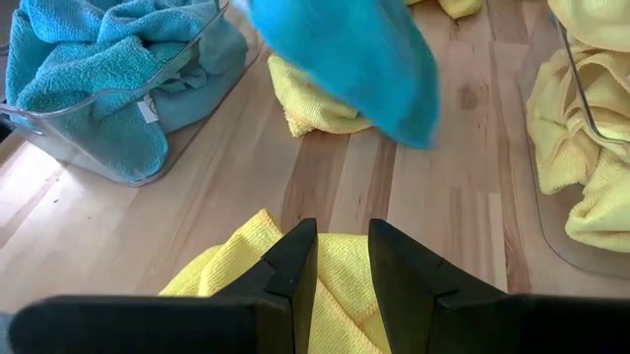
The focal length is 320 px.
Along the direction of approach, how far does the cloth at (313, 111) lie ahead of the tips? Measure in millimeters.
about 194 millimeters
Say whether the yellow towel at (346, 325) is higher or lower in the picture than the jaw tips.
lower
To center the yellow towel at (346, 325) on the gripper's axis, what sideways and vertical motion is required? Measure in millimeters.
right 8 millimeters / down 99 millimeters
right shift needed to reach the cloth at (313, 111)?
no
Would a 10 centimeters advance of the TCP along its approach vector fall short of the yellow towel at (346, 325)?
no
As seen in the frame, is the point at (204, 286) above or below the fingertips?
below
